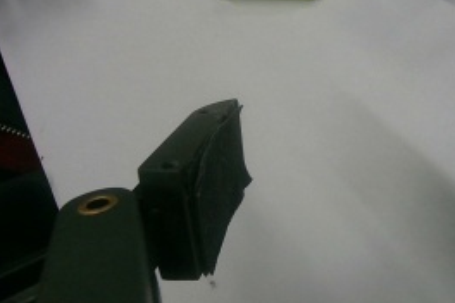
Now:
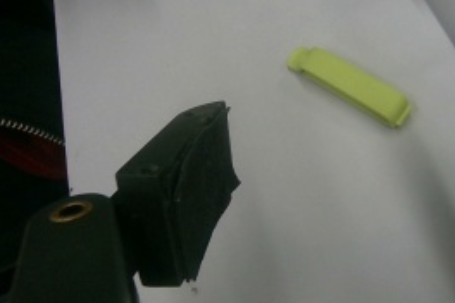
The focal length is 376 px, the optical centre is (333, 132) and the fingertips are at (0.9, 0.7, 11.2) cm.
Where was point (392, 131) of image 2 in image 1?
[314, 1]
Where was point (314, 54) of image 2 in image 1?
out of view
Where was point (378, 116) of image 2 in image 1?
out of view
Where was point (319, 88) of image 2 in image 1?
out of view
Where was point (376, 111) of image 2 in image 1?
out of view
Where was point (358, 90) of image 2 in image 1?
out of view
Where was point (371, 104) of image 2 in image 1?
out of view
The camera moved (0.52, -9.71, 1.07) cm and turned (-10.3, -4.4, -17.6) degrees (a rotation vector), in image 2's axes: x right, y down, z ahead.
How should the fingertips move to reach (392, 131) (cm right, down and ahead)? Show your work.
In image 1: (314, 1)
Lens distortion: small
Corrected for the turn = (314, 1) rotated by (10.3, 4.4, 17.6) degrees = (397, -75)
Shift in y = -75 - 131 = -206 px
Pixels from centre = -75 - 132 = -207 px
Depth = (focal length * move down - pixels from centre * move ahead) / shift = (376 * (-9.71) - (-207) * 1.07) / (-206) = (-3650.96 - (-221.49)) / (-206) = -3429.47 / (-206) = 16.6 cm
Right of the camera = (x - centre x) * depth / focal length = (392 - 333) * 16.6 / 376 = 2.6 cm
Down from the camera = (y - centre y) * depth / focal length = (131 - 132) * 16.6 / 376 = 0.0 cm
Offset = (right, down, depth) - fingertips = (2.6, 0.0, 16.6) - (0.9, 0.7, 11.2) = (1.7, -0.7, 5.4) cm
Between the fingers? no
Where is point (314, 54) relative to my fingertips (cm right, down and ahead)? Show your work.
In image 1: out of view, so can't triangulate
Estimated depth: about 17.7 cm
Right of the camera = (x - centre x) * depth / focal length = (314 - 333) * 17.7 / 376 = -0.9 cm
Down from the camera = (y - centre y) * depth / focal length = (54 - 132) * 17.7 / 376 = -3.7 cm
Offset = (right, down, depth) - fingertips = (-0.9, -3.7, 17.7) - (0.9, 0.7, 11.2) = (-1.8, -4.4, 6.5) cm
Between the fingers? no
